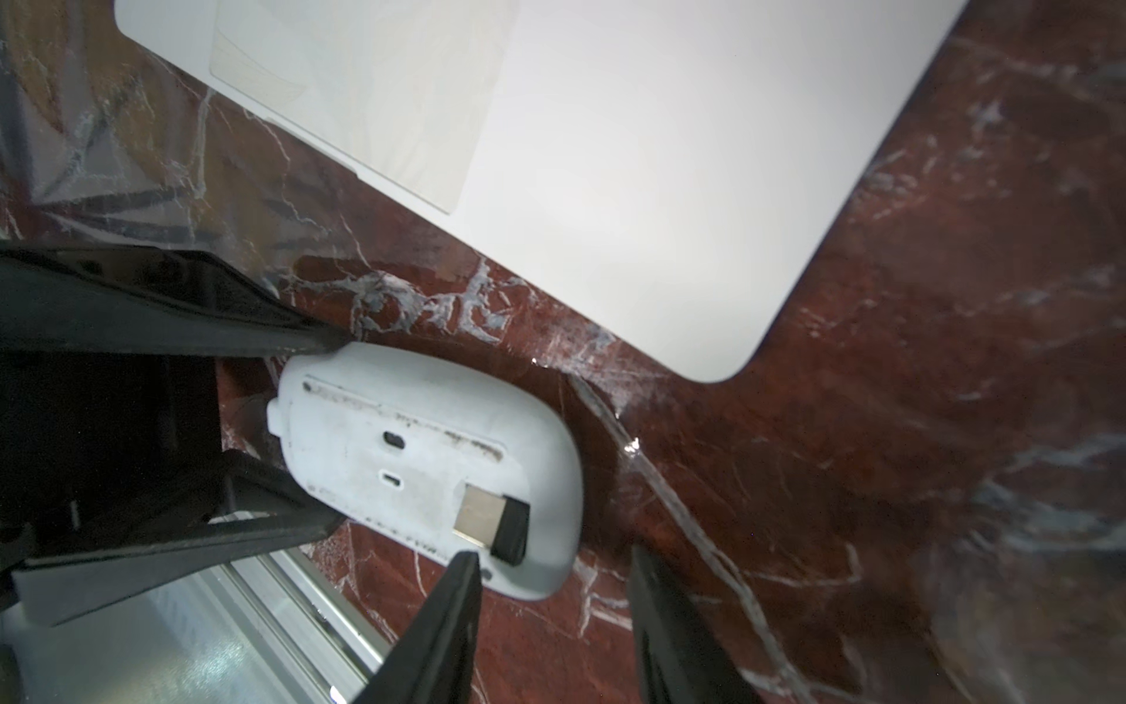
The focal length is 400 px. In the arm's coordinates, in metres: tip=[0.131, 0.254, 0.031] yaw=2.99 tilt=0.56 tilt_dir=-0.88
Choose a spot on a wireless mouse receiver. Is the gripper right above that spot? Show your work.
Wireless mouse receiver: pixel (490, 518)
Going straight down, the gripper lands at: (563, 562)
Error right in the image ~ -0.019 m
Error up in the image ~ 0.009 m
Image right, in the arm's axes = (cos(yaw), sin(yaw)) = (cos(2.99), sin(2.99)) = (-0.989, 0.151)
Image up, in the arm's axes = (-sin(yaw), cos(yaw)) = (-0.151, -0.989)
Move = error right * image right + error up * image up = -0.019 * (-0.989, 0.151) + 0.009 * (-0.151, -0.989) = (0.017, -0.012) m
Target = tip + move = (0.131, 0.254) + (0.017, -0.012) = (0.148, 0.242) m
Length of the move = sqrt(0.017**2 + (-0.012)**2) = 0.021 m
Lined up (within 0.02 m)? 0.021 >= 0.02, so no
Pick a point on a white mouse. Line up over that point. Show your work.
White mouse: pixel (427, 456)
Going straight down, the gripper lands at: (563, 562)
Error right in the image ~ -0.039 m
Error up in the image ~ 0.020 m
Image right, in the arm's axes = (cos(yaw), sin(yaw)) = (cos(2.99), sin(2.99)) = (-0.989, 0.151)
Image up, in the arm's axes = (-sin(yaw), cos(yaw)) = (-0.151, -0.989)
Move = error right * image right + error up * image up = -0.039 * (-0.989, 0.151) + 0.020 * (-0.151, -0.989) = (0.036, -0.026) m
Target = tip + move = (0.131, 0.254) + (0.036, -0.026) = (0.167, 0.228) m
Length of the move = sqrt(0.036**2 + (-0.026)**2) = 0.044 m
Already lined up (within 0.02 m)? 0.044 >= 0.02, so no
